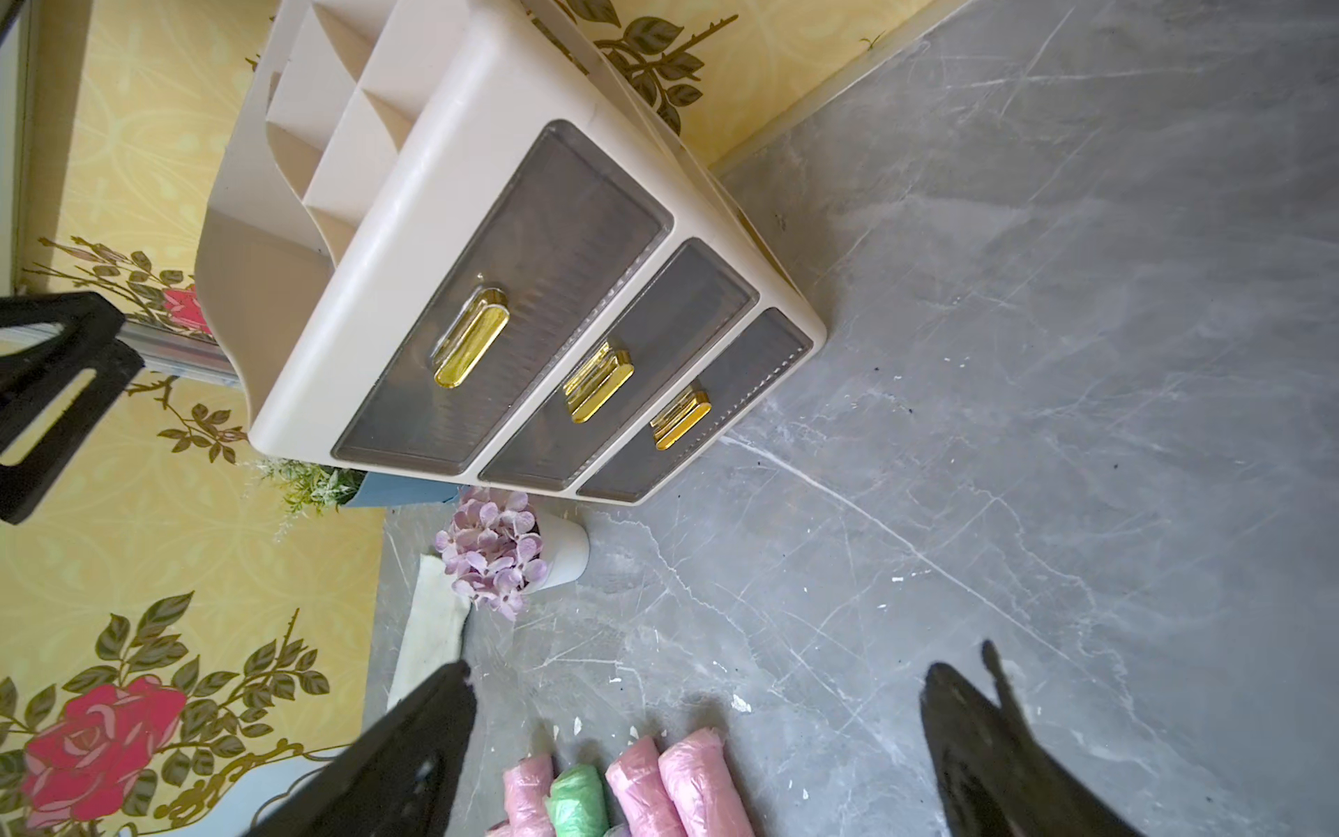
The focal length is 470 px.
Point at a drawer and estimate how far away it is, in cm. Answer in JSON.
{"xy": [694, 298], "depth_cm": 23.8}
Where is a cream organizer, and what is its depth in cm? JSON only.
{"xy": [499, 300], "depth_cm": 19.1}
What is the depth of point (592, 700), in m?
0.395
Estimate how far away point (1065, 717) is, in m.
0.218
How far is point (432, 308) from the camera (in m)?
0.181
